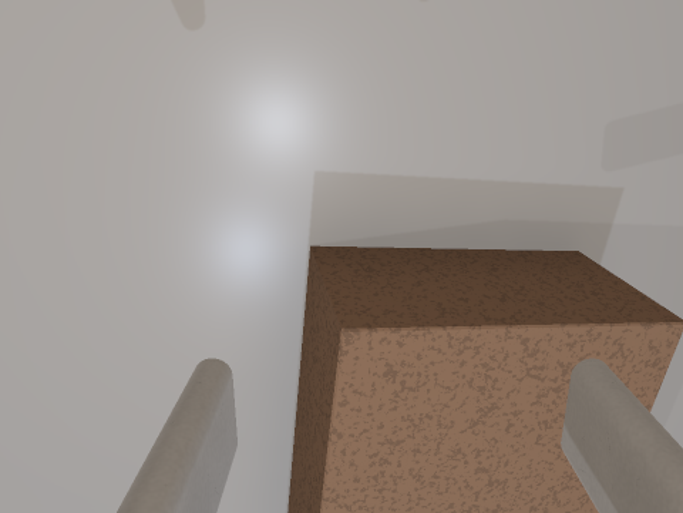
farther from lens, the surface at (170, 292) or the box at (458, 376):
the surface at (170, 292)
camera-nearest of the surface at (555, 215) and the surface at (90, 267):
the surface at (90, 267)
the surface at (90, 267) ↔ the box at (458, 376) distance:
6 inches
the surface at (308, 178) depth value:
9 inches
depth at the surface at (253, 143):
9 inches
distance camera to the surface at (67, 412):
10 inches
line length the surface at (265, 60) to the surface at (555, 215):
6 inches
the surface at (265, 60) distance from viewpoint:
8 inches
